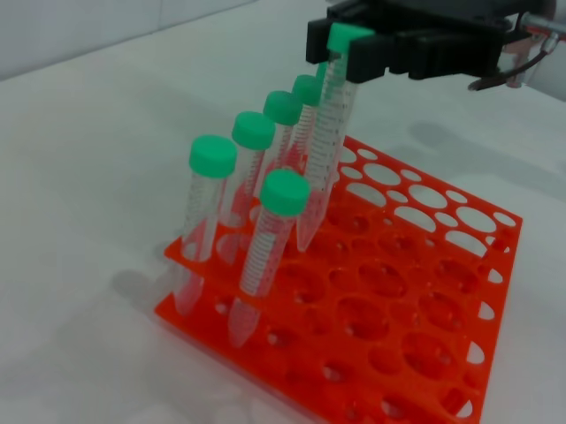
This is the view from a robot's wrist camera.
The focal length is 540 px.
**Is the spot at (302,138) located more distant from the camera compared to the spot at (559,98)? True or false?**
false

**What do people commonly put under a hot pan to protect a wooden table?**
A trivet

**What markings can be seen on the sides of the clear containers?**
They have fine horizontal graduation lines along their sides.

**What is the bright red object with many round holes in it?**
A tube rack

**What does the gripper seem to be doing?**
It seems to be placing a capped tube into a rack or lifting it out.

